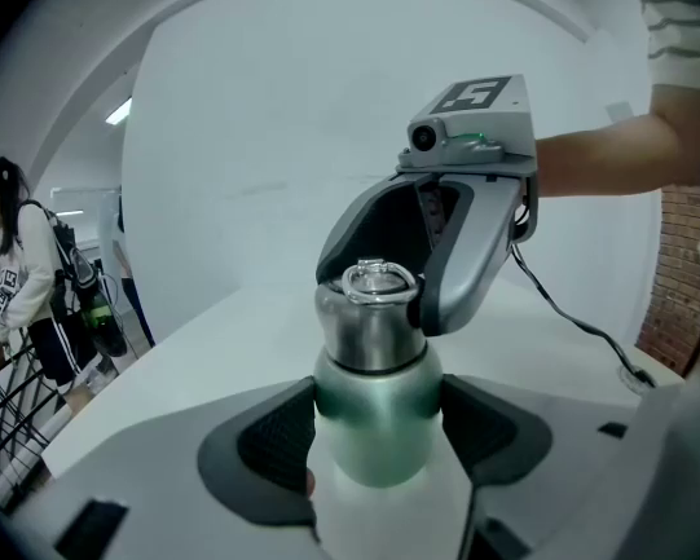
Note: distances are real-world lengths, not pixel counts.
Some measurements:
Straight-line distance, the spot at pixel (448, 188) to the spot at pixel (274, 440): 15 cm.
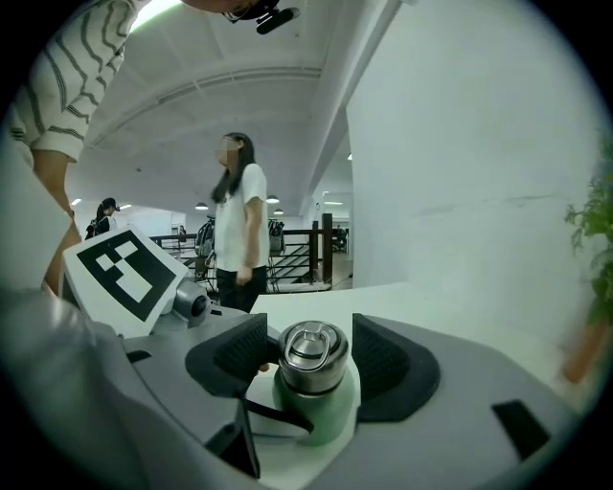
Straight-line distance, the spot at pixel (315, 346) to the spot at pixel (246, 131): 429 cm.
